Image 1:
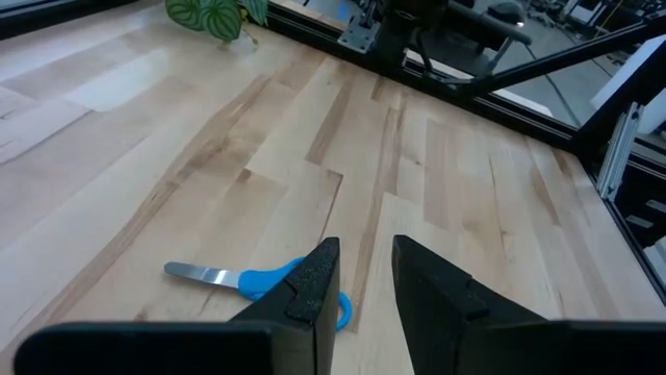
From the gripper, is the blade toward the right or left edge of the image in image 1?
left
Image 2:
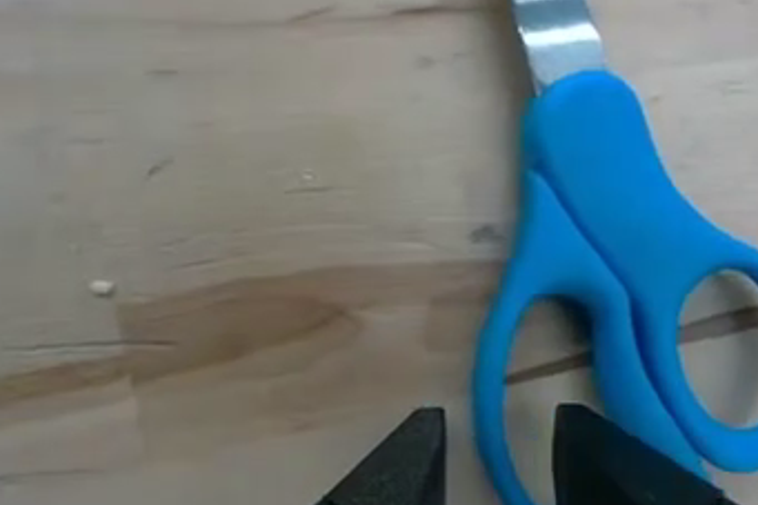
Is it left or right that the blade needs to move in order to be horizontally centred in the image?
left
